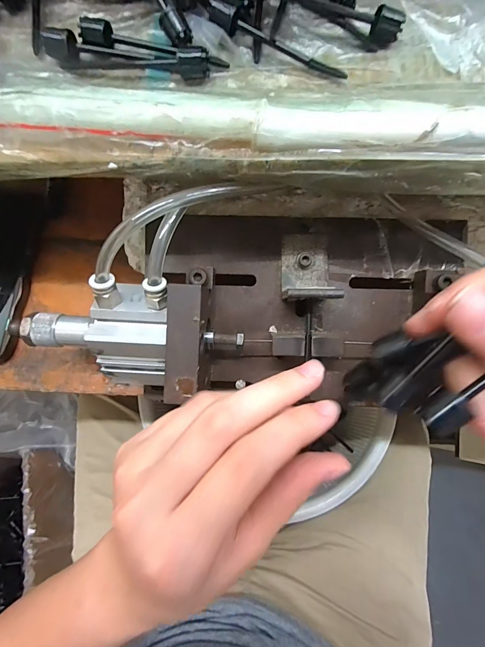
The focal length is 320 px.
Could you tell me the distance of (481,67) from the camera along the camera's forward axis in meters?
0.187

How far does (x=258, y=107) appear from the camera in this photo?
0.163 meters

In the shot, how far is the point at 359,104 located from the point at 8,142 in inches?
7.44

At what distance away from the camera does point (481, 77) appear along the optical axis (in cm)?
18.7

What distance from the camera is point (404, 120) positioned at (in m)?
0.164

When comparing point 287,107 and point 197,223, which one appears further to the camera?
point 197,223

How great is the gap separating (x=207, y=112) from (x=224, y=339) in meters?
0.133

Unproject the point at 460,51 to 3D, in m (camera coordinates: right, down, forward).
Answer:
(0.124, -0.155, 0.184)

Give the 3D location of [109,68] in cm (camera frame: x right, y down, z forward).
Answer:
(-8.0, -15.3, 19.4)

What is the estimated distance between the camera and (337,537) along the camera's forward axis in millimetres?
388

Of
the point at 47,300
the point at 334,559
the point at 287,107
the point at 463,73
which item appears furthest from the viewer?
the point at 334,559

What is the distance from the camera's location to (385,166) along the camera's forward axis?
17.4cm

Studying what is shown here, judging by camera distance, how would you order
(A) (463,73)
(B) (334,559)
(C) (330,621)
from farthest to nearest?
(B) (334,559), (C) (330,621), (A) (463,73)

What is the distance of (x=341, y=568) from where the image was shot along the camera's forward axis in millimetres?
362

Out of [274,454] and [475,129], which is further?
[475,129]

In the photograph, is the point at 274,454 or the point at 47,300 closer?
the point at 274,454

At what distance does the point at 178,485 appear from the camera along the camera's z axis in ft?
0.385

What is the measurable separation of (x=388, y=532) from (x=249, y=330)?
12.38 inches

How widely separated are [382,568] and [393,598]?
0.026 m

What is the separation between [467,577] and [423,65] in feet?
4.232

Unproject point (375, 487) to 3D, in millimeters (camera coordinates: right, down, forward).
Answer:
(170, 209, 413)

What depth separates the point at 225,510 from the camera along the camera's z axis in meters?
0.110

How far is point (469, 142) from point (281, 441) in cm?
17.8
